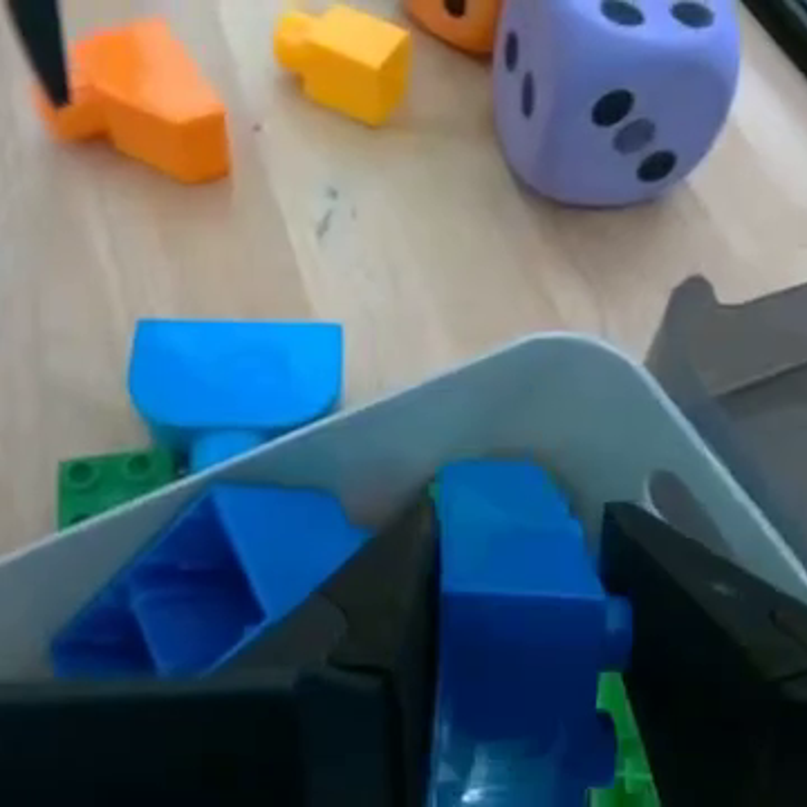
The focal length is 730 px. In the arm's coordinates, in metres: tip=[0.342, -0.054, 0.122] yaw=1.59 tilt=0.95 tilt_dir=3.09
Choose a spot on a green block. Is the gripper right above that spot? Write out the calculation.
Green block: at (106, 480)
Going straight down, the gripper lands at: (525, 531)
Error right in the picture ≈ -0.103 m
Error up in the picture ≈ 0.054 m
Picture right, in the arm's axes = (cos(yaw), sin(yaw)) = (cos(1.59), sin(1.59)) = (-0.019, 1.000)
Picture up, in the arm's axes = (-sin(yaw), cos(yaw)) = (-1.000, -0.019)
Move = error right · picture right + error up · picture up = -0.103 · (-0.019, 1.000) + 0.054 · (-1.000, -0.019) = (-0.052, -0.104) m
New position = tip + move = (0.342, -0.054) + (-0.052, -0.104) = (0.290, -0.158) m
Distance to move = √((-0.052)² + (-0.104)²) = 0.116 m
Lined up (within 0.02 m)? 0.116 ≥ 0.02, so no
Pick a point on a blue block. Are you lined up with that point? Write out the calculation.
Blue block: at (534, 628)
Going straight down, the gripper lands at: (525, 531)
Error right in the picture ≈ -0.002 m
Error up in the picture ≈ -0.019 m
Picture right, in the arm's axes = (cos(yaw), sin(yaw)) = (cos(1.59), sin(1.59)) = (-0.019, 1.000)
Picture up, in the arm's axes = (-sin(yaw), cos(yaw)) = (-1.000, -0.019)
Move = error right · picture right + error up · picture up = -0.002 · (-0.019, 1.000) + (-0.019) · (-1.000, -0.019) = (0.019, -0.002) m
New position = tip + move = (0.342, -0.054) + (0.019, -0.002) = (0.361, -0.056) m
Distance to move = √(0.019² + (-0.002)²) = 0.019 m
Lined up (within 0.02 m)? 0.019 < 0.02, so yes
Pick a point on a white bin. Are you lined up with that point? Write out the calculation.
White bin: at (550, 402)
Going straight down, the gripper lands at: (525, 531)
Error right in the picture ≈ 0.021 m
Error up in the picture ≈ 0.066 m
Picture right, in the arm's axes = (cos(yaw), sin(yaw)) = (cos(1.59), sin(1.59)) = (-0.019, 1.000)
Picture up, in the arm's axes = (-sin(yaw), cos(yaw)) = (-1.000, -0.019)
Move = error right · picture right + error up · picture up = 0.021 · (-0.019, 1.000) + 0.066 · (-1.000, -0.019) = (-0.066, 0.020) m
New position = tip + move = (0.342, -0.054) + (-0.066, 0.020) = (0.276, -0.034) m
Distance to move = √((-0.066)² + 0.020²) = 0.069 m
Lined up (within 0.02 m)? 0.069 ≥ 0.02, so no
